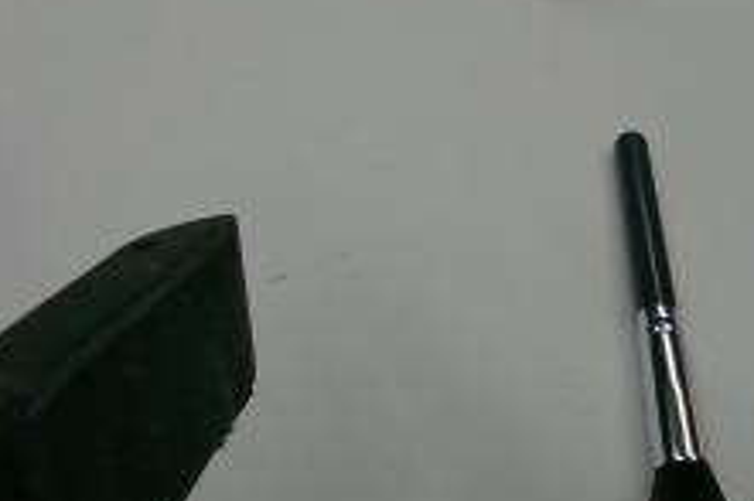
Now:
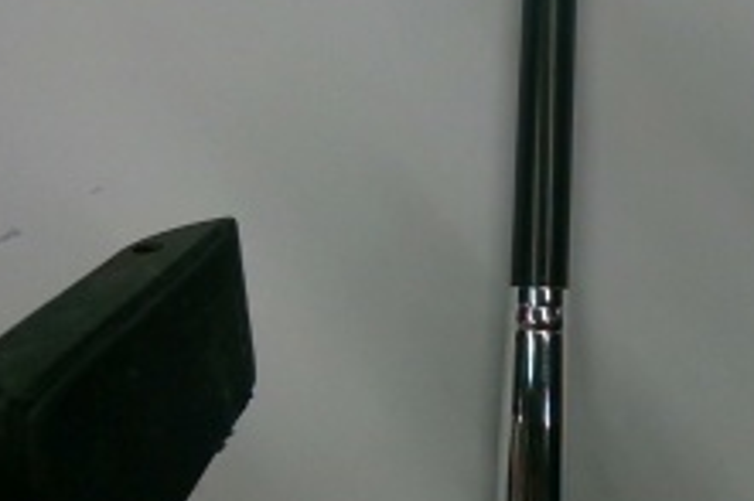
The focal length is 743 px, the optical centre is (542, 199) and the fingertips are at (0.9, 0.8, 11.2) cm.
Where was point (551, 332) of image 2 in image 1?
[673, 335]
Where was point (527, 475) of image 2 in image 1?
[676, 424]
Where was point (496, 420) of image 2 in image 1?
[640, 407]
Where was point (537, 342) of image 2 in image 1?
[668, 337]
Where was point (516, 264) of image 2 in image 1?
[639, 296]
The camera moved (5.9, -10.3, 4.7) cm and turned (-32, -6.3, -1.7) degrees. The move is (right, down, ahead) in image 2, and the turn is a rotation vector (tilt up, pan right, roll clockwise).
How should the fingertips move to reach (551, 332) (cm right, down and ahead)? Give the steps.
Match in image 1: (673, 335)
Lens distortion: small
Corrected for the turn = (673, 335) rotated by (32, 6.3, 1.7) degrees = (774, -92)
Shift in y = -92 - 332 = -424 px
Pixels from centre = -92 - 199 = -291 px
Depth = (focal length * move down - pixels from centre * move ahead) / shift = (743 * (-10.3) - (-291) * 4.7) / (-424) = (-7652.9 - (-1367.7)) / (-424) = -6285.2 / (-424) = 14.8 cm
Right of the camera = (x - centre x) * depth / focal length = (551 - 542) * 14.8 / 743 = 0.2 cm
Down from the camera = (y - centre y) * depth / focal length = (332 - 199) * 14.8 / 743 = 2.6 cm
From the fingertips = (right, down, depth) - fingertips = (0.2, 2.6, 14.8) - (0.9, 0.8, 11.2) = (-0.7, 1.8, 3.6) cm
Would the fingertips close on that exact spot? no
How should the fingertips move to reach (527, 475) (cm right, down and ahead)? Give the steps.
Match in image 1: (676, 424)
Lens distortion: small
Corrected for the turn = (676, 424) rotated by (32, 6.3, 1.7) degrees = (762, 3)
Shift in y = 3 - 475 = -472 px
Pixels from centre = 3 - 199 = -196 px
Depth = (focal length * move down - pixels from centre * move ahead) / shift = (743 * (-10.3) - (-196) * 4.7) / (-472) = (-7652.9 - (-921.2)) / (-472) = -6731.7 / (-472) = 14.3 cm
Right of the camera = (x - centre x) * depth / focal length = (527 - 542) * 14.3 / 743 = -0.3 cm
Down from the camera = (y - centre y) * depth / focal length = (475 - 199) * 14.3 / 743 = 5.3 cm
From the fingertips = (right, down, depth) - fingertips = (-0.3, 5.3, 14.3) - (0.9, 0.8, 11.2) = (-1.2, 4.5, 3.1) cm
Would the fingertips close on that exact spot? no
